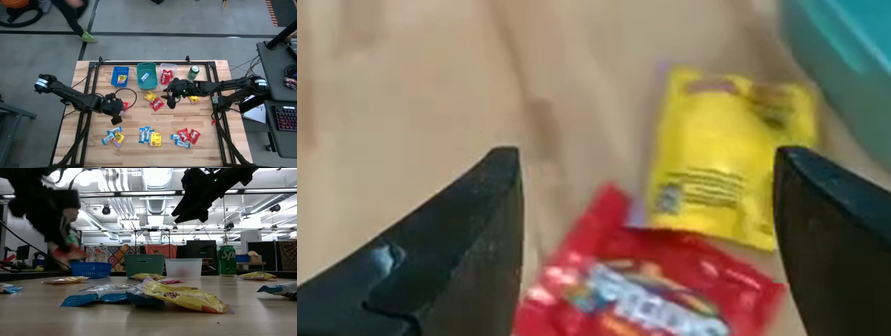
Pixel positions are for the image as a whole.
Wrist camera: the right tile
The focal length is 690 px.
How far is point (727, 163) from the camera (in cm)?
27.1
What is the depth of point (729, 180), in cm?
26.7
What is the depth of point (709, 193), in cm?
26.6
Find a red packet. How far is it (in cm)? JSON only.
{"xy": [643, 313], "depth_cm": 25.5}
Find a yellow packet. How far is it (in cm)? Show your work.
Pixel: (721, 157)
Edge pixels: (717, 238), (749, 78)
Size in pixels = sqrt((749 - 717)**2 + (238 - 78)**2) = 163 px
Real size ~ 6.9 cm
Depth = focal length * real size / size in pixels = 690 * 6.9 / 163 = 29.2 cm
